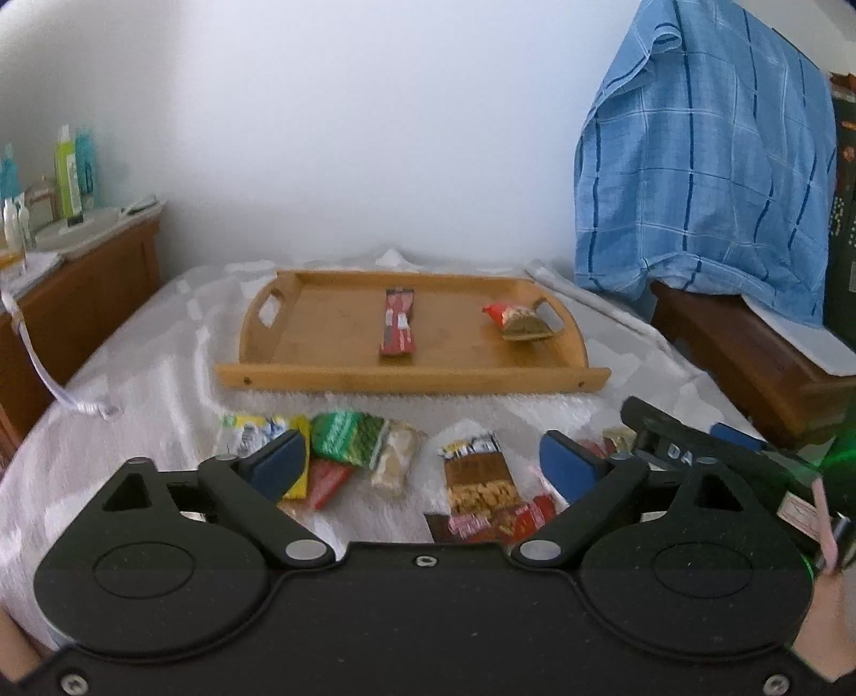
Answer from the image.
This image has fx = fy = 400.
true distance the green packet at (347,436) to the brown nut bar at (475,474): 0.096 meters
closer: the brown nut bar at (475,474) or the wooden tray: the brown nut bar
more remote of the blue checked cloth and the green packet at (347,436): the blue checked cloth
distance between the long red bar at (398,328) and the pale beige bar at (398,454): 0.169 meters
estimated 3D distance, the wooden tray at (406,377) to the red-and-gold packet at (517,322): 0.145 meters
